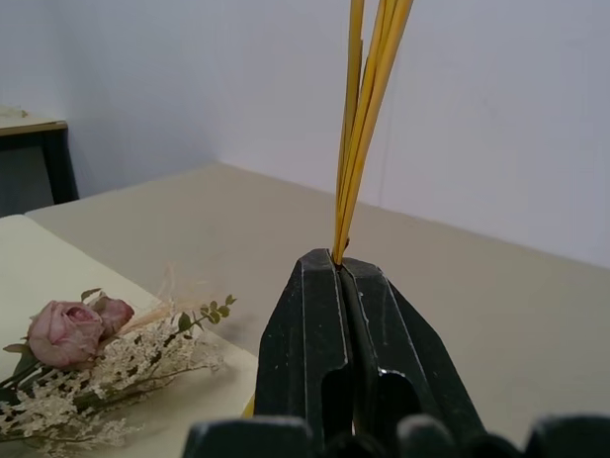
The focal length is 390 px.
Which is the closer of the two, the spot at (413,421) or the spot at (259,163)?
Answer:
The spot at (413,421).
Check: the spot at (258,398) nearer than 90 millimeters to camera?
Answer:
Yes.
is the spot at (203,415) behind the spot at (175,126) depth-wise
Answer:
No.
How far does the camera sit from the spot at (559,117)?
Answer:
483 millimeters.
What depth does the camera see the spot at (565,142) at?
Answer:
488 millimeters.
